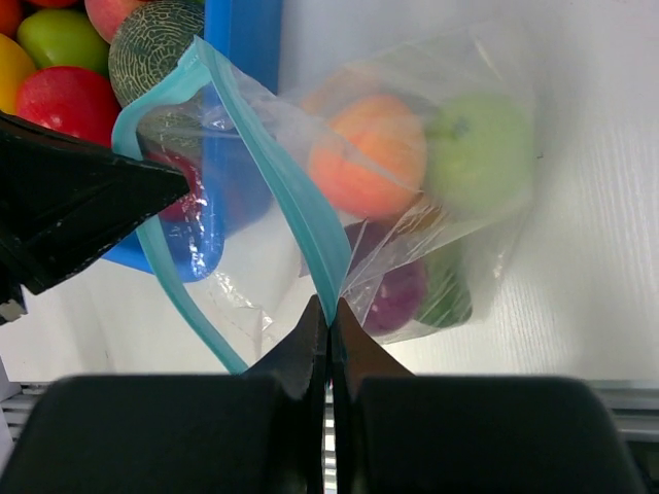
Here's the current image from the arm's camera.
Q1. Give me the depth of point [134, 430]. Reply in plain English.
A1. Depth: 3 cm.

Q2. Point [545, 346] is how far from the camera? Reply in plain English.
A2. Maybe 34 cm.

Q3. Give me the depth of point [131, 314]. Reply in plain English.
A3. Depth: 54 cm.

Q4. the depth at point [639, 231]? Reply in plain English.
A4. It's 29 cm away.

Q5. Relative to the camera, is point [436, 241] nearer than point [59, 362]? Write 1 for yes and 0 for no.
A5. 1

